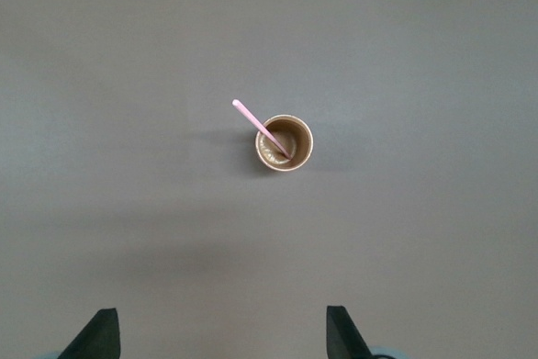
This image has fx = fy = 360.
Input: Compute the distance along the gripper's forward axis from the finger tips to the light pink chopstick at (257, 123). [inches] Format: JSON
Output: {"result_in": 13}
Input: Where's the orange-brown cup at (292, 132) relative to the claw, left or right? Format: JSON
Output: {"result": "right"}
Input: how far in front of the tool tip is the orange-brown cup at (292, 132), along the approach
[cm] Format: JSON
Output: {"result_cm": 42}
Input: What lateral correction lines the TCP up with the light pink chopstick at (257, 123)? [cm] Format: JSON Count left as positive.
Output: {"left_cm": -3}
